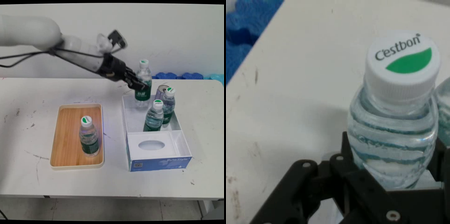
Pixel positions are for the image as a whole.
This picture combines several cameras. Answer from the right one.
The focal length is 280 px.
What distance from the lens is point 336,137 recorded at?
1.286 ft

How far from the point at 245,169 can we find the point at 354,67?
232mm

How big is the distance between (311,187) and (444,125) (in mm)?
170

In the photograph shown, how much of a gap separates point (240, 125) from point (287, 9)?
27.2 cm

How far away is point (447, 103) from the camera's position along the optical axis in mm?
251

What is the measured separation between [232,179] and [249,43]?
0.320 meters

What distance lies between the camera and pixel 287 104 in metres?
0.421

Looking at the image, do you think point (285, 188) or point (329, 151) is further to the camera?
point (329, 151)

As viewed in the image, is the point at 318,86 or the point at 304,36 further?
the point at 304,36

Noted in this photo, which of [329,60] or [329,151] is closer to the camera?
[329,151]

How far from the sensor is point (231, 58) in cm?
52.2

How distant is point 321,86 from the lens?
443 millimetres

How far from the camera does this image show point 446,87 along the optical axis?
25.3 cm

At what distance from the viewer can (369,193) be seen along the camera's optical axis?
0.346 feet

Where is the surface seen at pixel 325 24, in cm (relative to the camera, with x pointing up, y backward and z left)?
(16.4, -53.2, 2.3)

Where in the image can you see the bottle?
(395, 122)

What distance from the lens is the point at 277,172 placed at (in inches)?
14.21

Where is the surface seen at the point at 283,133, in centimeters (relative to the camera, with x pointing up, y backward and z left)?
(-3.0, -39.3, 7.5)
